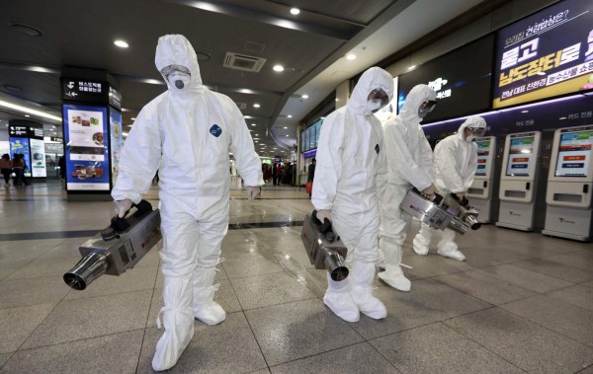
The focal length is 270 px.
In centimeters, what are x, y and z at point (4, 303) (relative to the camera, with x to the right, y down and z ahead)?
(-206, 82, 188)

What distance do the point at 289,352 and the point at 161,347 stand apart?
0.65 m

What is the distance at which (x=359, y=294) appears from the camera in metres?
1.85

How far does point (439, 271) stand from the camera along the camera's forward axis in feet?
8.84

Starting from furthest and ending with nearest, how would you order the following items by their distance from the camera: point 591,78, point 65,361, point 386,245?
1. point 591,78
2. point 386,245
3. point 65,361

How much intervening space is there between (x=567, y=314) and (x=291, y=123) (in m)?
13.5

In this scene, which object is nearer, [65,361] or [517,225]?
[65,361]

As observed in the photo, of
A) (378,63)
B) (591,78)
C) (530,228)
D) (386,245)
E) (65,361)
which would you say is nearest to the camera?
(65,361)

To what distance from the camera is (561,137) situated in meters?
3.90

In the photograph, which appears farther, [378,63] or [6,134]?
[6,134]

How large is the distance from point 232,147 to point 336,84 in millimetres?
7249

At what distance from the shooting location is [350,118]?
5.82ft

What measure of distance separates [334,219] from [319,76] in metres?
6.34

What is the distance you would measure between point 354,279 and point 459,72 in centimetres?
487

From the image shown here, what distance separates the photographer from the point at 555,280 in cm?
246

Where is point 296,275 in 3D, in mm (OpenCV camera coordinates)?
(5, 843, 2523)

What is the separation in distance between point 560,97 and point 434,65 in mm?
2182

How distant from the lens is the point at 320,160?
5.65 feet

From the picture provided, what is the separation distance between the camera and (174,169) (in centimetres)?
142

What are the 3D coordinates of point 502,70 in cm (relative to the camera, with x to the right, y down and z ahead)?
(342, -193, 442)

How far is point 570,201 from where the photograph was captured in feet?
12.6

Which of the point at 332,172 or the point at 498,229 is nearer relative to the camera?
the point at 332,172

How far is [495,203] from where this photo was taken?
16.1 ft
